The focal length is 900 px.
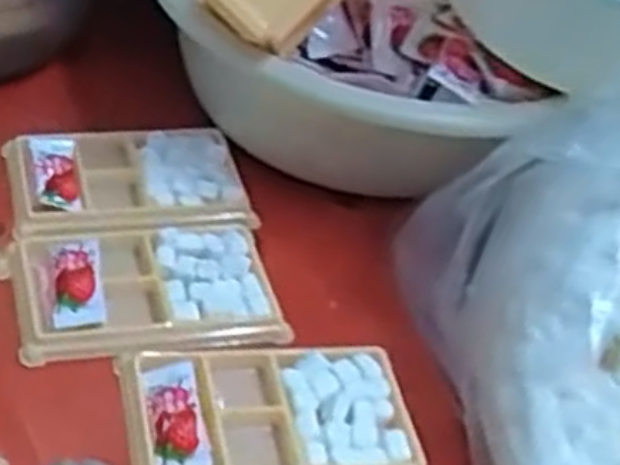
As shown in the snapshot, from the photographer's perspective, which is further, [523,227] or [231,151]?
[231,151]

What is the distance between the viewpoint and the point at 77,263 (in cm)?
45.4

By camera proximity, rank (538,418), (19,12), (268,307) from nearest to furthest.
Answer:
(538,418) < (268,307) < (19,12)

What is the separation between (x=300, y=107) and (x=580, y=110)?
0.13 metres

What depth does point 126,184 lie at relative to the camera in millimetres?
525

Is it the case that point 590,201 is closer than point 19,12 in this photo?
Yes

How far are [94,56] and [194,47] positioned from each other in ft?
0.40

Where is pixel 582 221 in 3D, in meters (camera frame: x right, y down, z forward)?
(0.114, -0.003, 0.448)

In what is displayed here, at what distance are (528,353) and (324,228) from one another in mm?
150

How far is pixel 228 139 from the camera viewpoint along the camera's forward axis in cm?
55.4

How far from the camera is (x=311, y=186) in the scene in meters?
0.55

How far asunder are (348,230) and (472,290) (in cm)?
9.1

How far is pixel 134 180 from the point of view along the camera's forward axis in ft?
1.72

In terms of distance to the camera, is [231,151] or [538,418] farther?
[231,151]

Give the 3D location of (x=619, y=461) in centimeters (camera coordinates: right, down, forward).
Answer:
(12.6, 10.0, 42.7)

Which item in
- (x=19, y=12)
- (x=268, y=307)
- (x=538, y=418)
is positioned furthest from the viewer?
(x=19, y=12)

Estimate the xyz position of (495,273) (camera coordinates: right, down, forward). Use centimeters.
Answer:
(8.1, 2.0, 45.8)

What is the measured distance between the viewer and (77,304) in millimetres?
434

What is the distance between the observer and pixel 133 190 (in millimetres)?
524

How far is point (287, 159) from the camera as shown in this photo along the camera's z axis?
551 millimetres

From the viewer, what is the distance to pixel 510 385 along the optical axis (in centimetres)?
42.9

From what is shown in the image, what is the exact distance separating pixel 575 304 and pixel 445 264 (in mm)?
89

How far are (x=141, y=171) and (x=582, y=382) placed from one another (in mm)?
251
